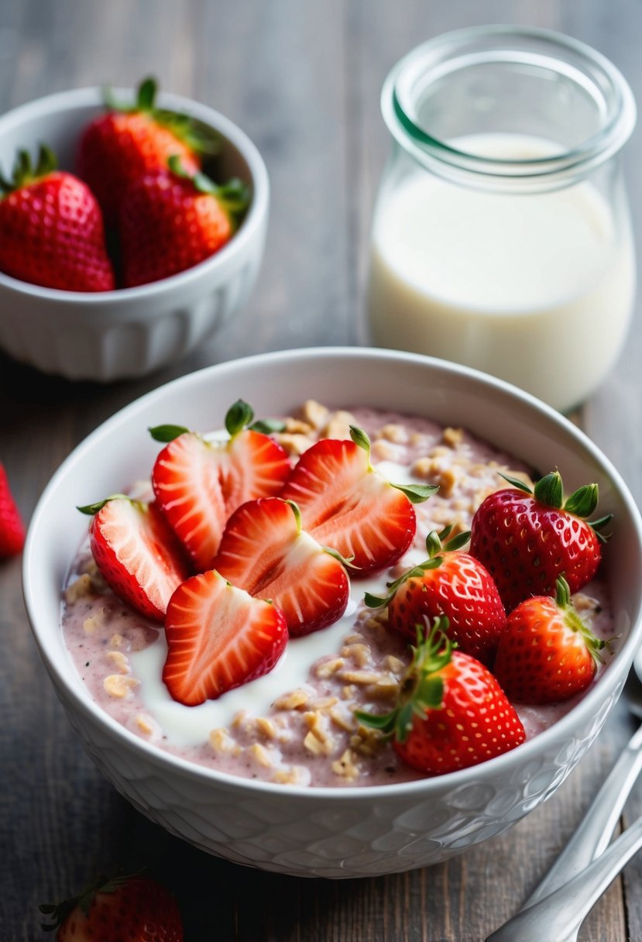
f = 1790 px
<question>What would you say the width of the whole red strawberry at (448, 711) is?</question>
<answer>Around 28 millimetres</answer>
<question>Tell me how wide the creamy strawberry oatmeal at (310, 662) is.</question>
<answer>Around 113 millimetres</answer>
<question>How much jaw opening does the glass jar of milk at (506, 210) require?</question>
<answer>Around 80 millimetres</answer>
<question>How long would the strawberry stem at (416, 684) be if I held it up to a ruler?</question>
<answer>Around 30 millimetres</answer>
<question>I need the length of the glass jar of milk at (506, 210).</question>
<answer>Around 113 millimetres</answer>
